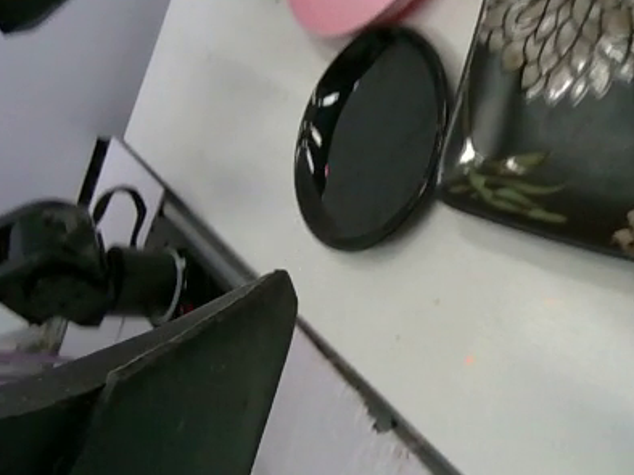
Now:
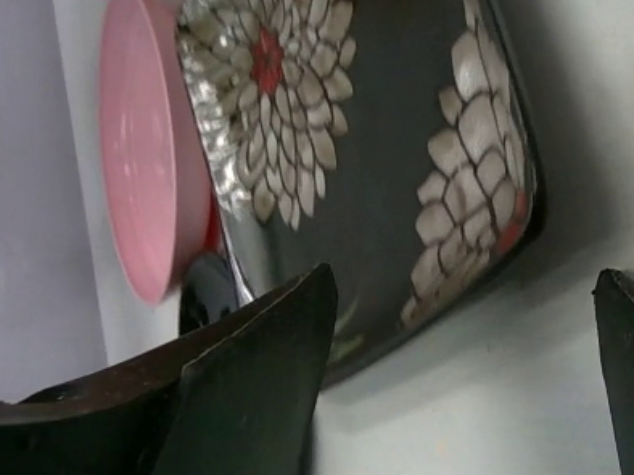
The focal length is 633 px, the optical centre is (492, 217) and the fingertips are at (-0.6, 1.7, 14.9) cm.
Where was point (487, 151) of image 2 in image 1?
out of view
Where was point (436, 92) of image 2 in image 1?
out of view
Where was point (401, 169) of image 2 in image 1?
out of view
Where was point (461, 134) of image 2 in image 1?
out of view
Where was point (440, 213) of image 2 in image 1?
out of view
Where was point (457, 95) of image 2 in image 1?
out of view
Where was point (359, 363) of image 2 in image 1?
[544, 233]
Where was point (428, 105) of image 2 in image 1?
out of view
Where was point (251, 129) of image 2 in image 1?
out of view
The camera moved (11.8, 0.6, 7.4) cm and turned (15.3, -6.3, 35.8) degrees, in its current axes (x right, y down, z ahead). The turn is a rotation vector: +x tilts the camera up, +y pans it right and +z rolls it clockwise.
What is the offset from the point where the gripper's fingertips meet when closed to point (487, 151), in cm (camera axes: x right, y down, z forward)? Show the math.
Match in image 1: out of view, so can't triangulate
Depth by eye: about 15.6 cm
Right of the camera = (x - centre x) * depth / focal length = (487 - 492) * 15.6 / 633 = -0.1 cm
Down from the camera = (y - centre y) * depth / focal length = (151 - 217) * 15.6 / 633 = -1.6 cm
Offset = (right, down, depth) - fingertips = (-0.1, -1.6, 15.6) - (-0.6, 1.7, 14.9) = (0.5, -3.3, 0.7) cm
If I closed now, would that point be between the fingertips? no
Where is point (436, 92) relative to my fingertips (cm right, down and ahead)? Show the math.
Match in image 1: out of view, so can't triangulate
Depth by eye: about 17.6 cm
Right of the camera = (x - centre x) * depth / focal length = (436 - 492) * 17.6 / 633 = -1.6 cm
Down from the camera = (y - centre y) * depth / focal length = (92 - 217) * 17.6 / 633 = -3.5 cm
Offset = (right, down, depth) - fingertips = (-1.6, -3.5, 17.6) - (-0.6, 1.7, 14.9) = (-1.0, -5.2, 2.7) cm
If I closed now, would that point be between the fingertips? no
